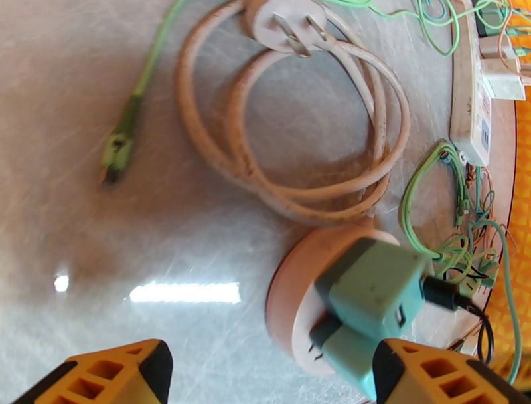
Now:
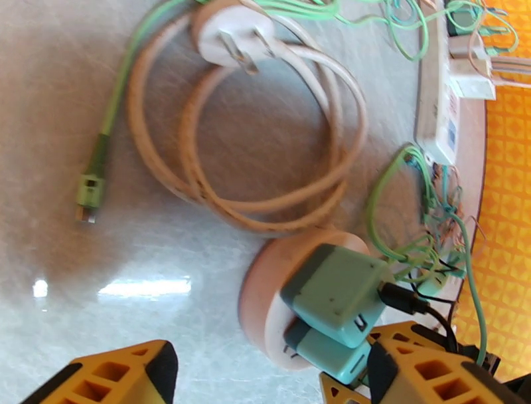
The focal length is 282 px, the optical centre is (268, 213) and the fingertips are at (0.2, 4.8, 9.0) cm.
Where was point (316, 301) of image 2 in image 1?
[354, 290]
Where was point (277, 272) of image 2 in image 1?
[314, 261]
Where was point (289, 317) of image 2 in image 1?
[318, 313]
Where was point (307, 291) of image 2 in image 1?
[345, 280]
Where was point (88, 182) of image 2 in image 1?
[115, 143]
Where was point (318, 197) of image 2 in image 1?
[361, 193]
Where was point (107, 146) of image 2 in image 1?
[138, 108]
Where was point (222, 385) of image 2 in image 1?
[240, 380]
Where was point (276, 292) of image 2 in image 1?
[311, 281]
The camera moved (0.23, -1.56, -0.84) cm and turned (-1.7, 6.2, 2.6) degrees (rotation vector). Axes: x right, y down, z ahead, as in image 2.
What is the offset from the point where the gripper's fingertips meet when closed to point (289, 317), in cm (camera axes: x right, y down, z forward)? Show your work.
In image 1: (318, 313)
Lens distortion: too large to triangulate
Estimated depth ≈ 15.0 cm
Right of the camera ≈ 1.2 cm
Down from the camera ≈ 5.9 cm
From the fingertips = (right, down, depth) - fingertips = (1.2, 5.9, 15.0) - (0.2, 4.8, 9.0) = (1.0, 1.1, 6.0) cm
Is that point where the fingertips would close? no
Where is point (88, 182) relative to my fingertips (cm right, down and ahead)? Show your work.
In image 1: (115, 143)
Lens distortion: too large to triangulate
Estimated depth ≈ 10.0 cm
Right of the camera ≈ -7.7 cm
Down from the camera ≈ -1.3 cm
From the fingertips = (right, down, depth) - fingertips = (-7.7, -1.3, 10.0) - (0.2, 4.8, 9.0) = (-7.9, -6.1, 1.0) cm
Is that point where the fingertips would close? no
